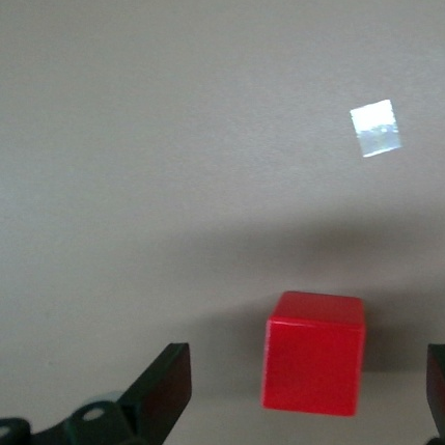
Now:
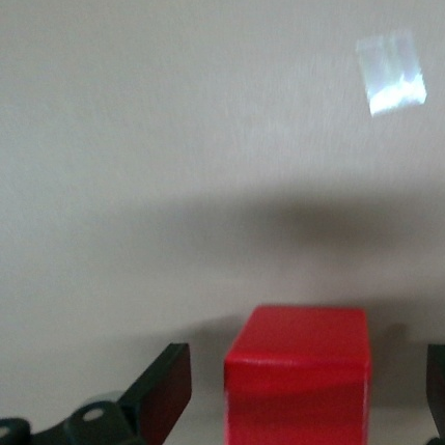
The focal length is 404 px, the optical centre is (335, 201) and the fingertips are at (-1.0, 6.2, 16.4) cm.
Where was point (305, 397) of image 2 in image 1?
[320, 348]
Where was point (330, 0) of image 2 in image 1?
[331, 80]
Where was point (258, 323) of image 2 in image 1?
[286, 302]
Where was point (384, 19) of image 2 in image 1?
[370, 91]
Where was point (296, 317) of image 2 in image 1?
[314, 300]
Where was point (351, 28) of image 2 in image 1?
[346, 99]
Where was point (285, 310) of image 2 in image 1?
[306, 295]
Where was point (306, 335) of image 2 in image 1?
[320, 310]
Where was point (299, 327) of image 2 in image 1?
[316, 305]
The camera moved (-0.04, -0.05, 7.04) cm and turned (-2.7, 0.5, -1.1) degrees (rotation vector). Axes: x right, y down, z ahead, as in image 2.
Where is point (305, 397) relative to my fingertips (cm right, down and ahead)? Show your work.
In image 1: (320, 348)
Lens distortion: small
Corrected for the turn = (320, 348) rotated by (2.7, -0.5, 1.1) degrees = (314, 327)
Shift in y = 327 - 397 = -70 px
Pixels from centre = 327 - 201 = 126 px
Depth = (focal length · move down - pixels from centre · move ahead) / shift = (404 · (-0.05) - 126 · 7.04) / (-70) = (-20.2 - 887.04) / (-70) = -907.24 / (-70) = 13.0 cm
Right of the camera = (x - centre x) · depth / focal length = (305 - 335) · 13.0 / 404 = -1.0 cm
Down from the camera = (y - centre y) · depth / focal length = (397 - 201) · 13.0 / 404 = 6.3 cm
From the fingertips = (right, down, depth) - fingertips = (-1.0, 6.3, 13.0) - (-1.0, 6.2, 16.4) = (0.0, 0.1, -3.4) cm
Between the fingers? maybe
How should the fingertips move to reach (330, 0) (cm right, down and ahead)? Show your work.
In image 1: (331, 80)
Lens distortion: small
Corrected for the turn = (331, 80) rotated by (2.7, -0.5, 1.1) degrees = (330, 59)
Shift in y = 59 - 0 = 59 px
Pixels from centre = 59 - 201 = -142 px
Depth = (focal length · move down - pixels from centre · move ahead) / shift = (404 · (-0.05) - (-142) · 7.04) / 59 = (-20.2 - (-999.68)) / 59 = 979.48 / 59 = 16.6 cm
Right of the camera = (x - centre x) · depth / focal length = (330 - 335) · 16.6 / 404 = -0.2 cm
Down from the camera = (y - centre y) · depth / focal length = (0 - 201) · 16.6 / 404 = -8.3 cm
From the fingertips = (right, down, depth) - fingertips = (-0.2, -8.3, 16.6) - (-1.0, 6.2, 16.4) = (0.8, -14.5, 0.2) cm
Between the fingers? no
